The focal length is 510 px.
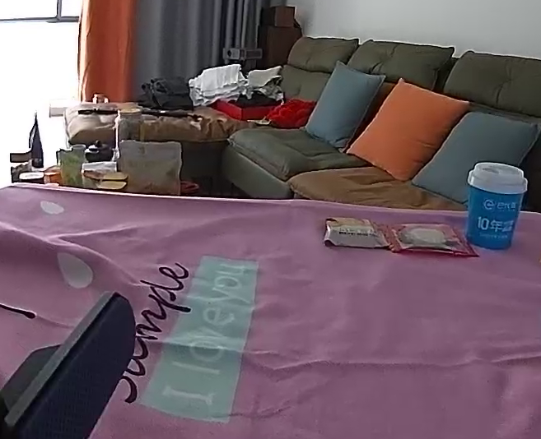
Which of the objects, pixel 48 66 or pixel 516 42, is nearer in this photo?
pixel 516 42

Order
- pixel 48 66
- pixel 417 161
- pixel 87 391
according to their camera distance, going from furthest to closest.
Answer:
pixel 48 66 > pixel 417 161 > pixel 87 391

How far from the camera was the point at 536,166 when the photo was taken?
4.970ft

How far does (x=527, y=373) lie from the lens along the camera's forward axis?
10.83 inches

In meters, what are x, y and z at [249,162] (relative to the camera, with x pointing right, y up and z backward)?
(-0.099, 0.260, -2.315)

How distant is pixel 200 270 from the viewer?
0.405 meters

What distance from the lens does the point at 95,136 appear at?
2.326 meters

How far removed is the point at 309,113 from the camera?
2688 mm

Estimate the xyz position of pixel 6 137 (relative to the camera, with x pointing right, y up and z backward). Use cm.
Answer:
(-231.6, 63.3, -393.8)

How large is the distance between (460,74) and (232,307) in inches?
76.79

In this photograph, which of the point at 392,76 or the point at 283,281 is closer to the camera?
the point at 283,281

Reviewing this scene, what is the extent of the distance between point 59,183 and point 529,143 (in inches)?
57.31

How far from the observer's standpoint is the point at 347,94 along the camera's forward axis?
237.4 cm

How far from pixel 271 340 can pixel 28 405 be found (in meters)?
0.252

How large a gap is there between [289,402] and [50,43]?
4.943m

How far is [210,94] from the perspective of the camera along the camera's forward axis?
3.098m

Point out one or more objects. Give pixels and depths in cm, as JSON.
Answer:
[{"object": "green sofa", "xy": [524, 113], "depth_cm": 165.3}]

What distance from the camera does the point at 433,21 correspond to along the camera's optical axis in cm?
237.1
